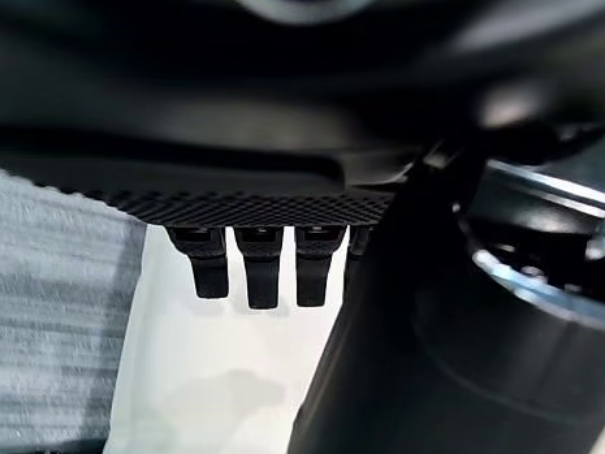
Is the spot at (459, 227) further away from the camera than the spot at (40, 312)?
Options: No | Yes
No

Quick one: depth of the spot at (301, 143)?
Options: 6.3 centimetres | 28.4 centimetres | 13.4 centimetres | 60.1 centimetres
6.3 centimetres

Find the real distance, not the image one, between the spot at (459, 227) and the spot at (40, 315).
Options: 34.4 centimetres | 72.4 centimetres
72.4 centimetres

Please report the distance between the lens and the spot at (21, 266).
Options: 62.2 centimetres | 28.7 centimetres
62.2 centimetres

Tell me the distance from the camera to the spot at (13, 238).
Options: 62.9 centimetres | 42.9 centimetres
62.9 centimetres

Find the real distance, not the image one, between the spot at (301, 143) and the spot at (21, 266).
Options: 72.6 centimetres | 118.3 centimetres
72.6 centimetres

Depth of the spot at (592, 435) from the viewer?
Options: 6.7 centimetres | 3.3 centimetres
6.7 centimetres

